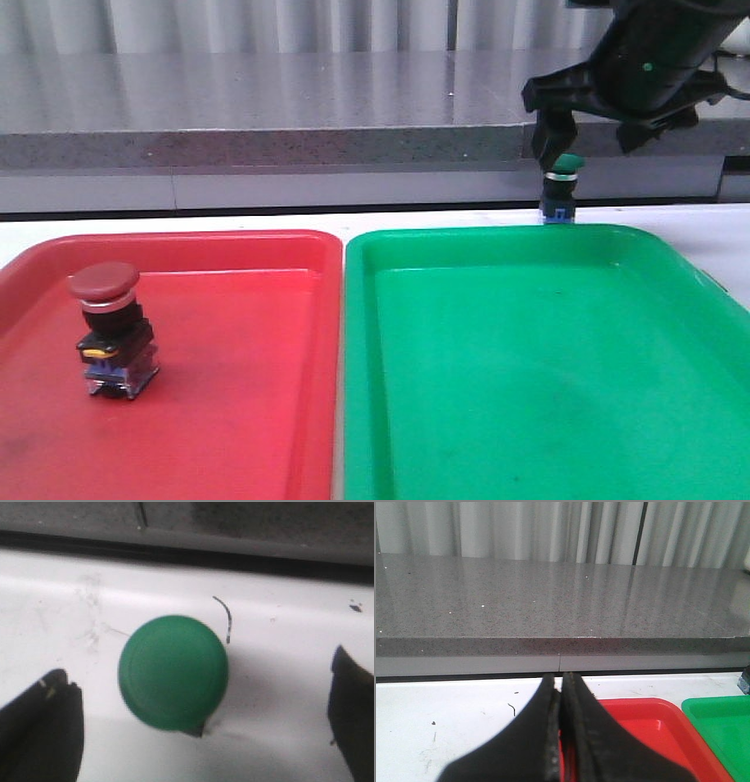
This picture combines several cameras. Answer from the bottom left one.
[INFO] estimated depth of the green cap at pixel (173, 673): 13.7 cm
[INFO] width of the green cap at pixel (173, 673) in scene: 3.8 cm
